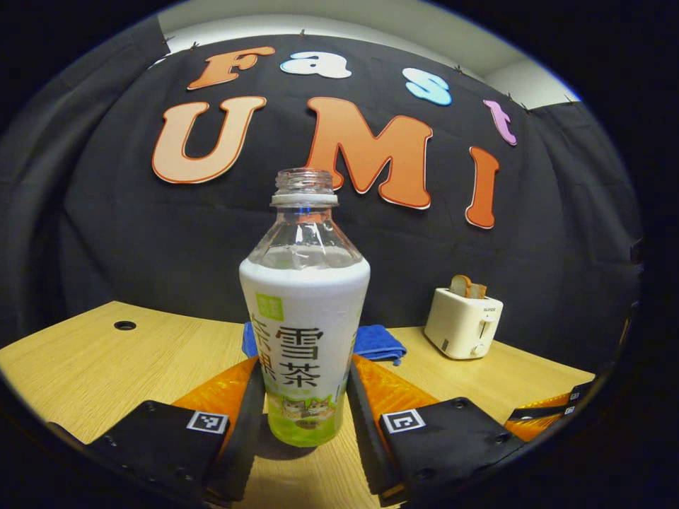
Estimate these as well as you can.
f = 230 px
Compare the point at column 378, row 338 with the point at column 452, row 377: which one is closer to the camera?
point at column 452, row 377

What margin of depth does the point at column 158, row 220 have over the point at column 273, row 340, in meters? Leave out the unit.
0.316

what depth is the point at column 402, row 187 at
(in meters) Leave out the unit.
0.528

how far away is the point at column 333, row 143 from the camera in this shot
(in meters) Leave out the unit.
0.482

How much distance separates the camera from the point at column 241, row 335, in meters? Leave out the unit.
0.435

The point at column 158, row 220 is how far from the point at column 333, row 143, in meters? Leave out the unit.
0.473

